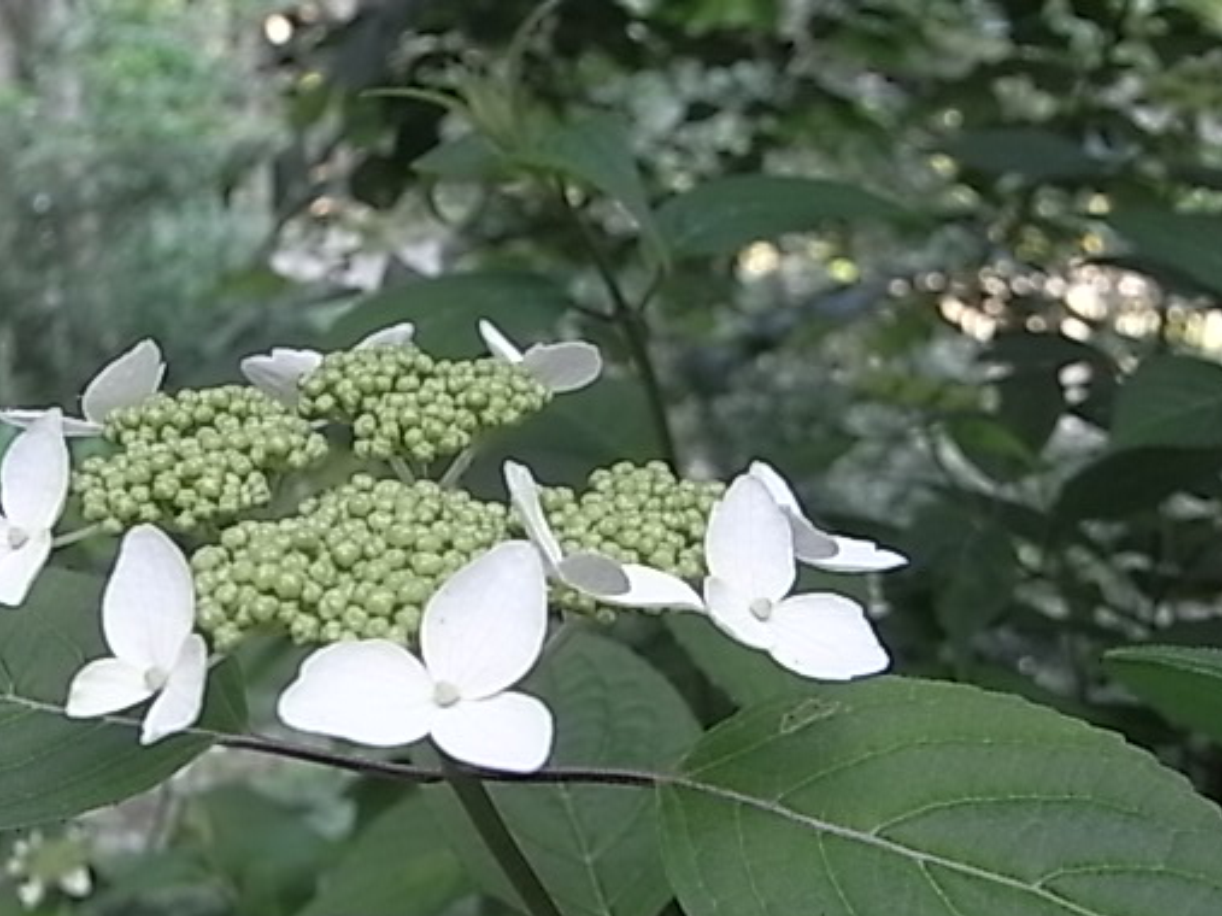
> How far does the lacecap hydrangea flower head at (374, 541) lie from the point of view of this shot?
323mm
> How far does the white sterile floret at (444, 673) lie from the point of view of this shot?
309mm
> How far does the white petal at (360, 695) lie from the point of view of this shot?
308mm
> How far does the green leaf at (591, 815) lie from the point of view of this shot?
413mm
